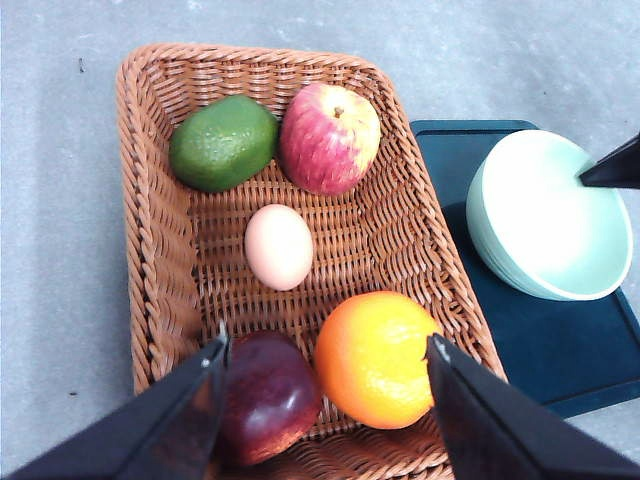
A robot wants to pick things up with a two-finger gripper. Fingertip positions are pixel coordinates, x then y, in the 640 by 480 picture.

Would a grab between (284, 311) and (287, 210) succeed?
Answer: Yes

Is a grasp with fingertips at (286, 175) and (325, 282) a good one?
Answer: No

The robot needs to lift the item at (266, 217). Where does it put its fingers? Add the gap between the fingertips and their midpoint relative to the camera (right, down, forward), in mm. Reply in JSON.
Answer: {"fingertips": [[227, 263], [318, 251]], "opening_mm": 64, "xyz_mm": [-40, 12, 310]}

